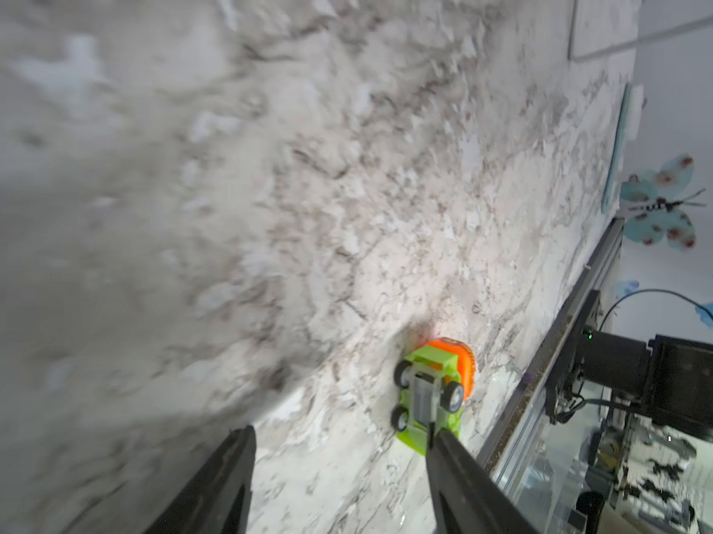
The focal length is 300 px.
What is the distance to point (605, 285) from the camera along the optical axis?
53.3cm

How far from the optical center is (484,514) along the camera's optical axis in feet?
0.20

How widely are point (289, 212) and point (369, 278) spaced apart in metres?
0.05

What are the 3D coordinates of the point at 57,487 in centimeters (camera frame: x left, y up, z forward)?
(6.8, -4.7, 6.3)

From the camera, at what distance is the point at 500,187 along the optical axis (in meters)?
0.20

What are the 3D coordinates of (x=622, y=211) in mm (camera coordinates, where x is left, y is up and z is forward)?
(-489, 96, 585)

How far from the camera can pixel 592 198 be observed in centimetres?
38.9

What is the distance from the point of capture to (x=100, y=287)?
6.4cm

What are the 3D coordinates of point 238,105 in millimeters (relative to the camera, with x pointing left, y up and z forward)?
(32, 41, 81)

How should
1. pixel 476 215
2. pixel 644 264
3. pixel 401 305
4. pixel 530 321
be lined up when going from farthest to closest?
pixel 644 264 → pixel 530 321 → pixel 476 215 → pixel 401 305

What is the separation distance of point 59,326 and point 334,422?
0.316 feet

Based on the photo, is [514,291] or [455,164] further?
[514,291]

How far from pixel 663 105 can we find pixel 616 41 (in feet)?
0.75

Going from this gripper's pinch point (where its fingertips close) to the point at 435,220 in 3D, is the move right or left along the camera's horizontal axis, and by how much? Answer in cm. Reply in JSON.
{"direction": "right", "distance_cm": 4.5}

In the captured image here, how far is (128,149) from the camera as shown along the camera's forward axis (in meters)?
0.07

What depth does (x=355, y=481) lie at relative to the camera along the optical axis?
0.451 feet

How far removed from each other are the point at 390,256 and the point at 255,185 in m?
0.07

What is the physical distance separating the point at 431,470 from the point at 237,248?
0.08 meters

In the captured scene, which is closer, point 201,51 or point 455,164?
point 201,51

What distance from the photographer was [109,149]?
6.3 centimetres

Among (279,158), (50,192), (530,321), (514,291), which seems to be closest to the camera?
(50,192)

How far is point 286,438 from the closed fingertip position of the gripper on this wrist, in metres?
0.02

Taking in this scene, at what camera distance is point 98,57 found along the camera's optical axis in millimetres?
60

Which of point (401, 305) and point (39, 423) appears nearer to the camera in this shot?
point (39, 423)

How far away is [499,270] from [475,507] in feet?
0.59

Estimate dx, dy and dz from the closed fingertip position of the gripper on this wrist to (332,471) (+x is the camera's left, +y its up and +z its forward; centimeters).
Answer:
(0.5, -3.0, 3.2)

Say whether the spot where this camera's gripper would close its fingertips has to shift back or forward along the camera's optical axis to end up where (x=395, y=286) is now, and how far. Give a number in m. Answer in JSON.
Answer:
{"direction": "forward", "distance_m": 0.045}
